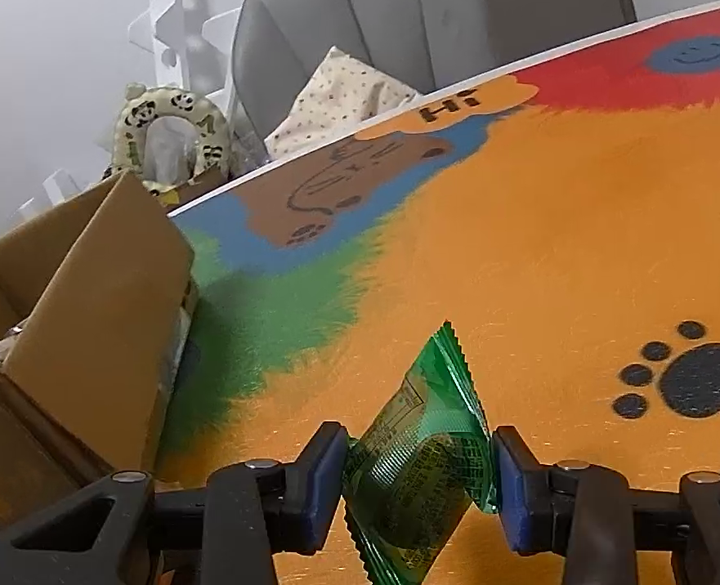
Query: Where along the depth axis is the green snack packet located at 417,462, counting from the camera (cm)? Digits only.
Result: 12.7
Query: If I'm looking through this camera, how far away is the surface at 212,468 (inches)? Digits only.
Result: 10.6
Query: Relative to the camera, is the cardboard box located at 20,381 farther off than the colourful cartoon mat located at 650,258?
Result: no
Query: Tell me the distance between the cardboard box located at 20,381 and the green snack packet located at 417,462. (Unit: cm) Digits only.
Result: 16.6
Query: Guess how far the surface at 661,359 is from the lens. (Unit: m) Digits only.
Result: 0.210
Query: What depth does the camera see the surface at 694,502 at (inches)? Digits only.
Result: 3.1
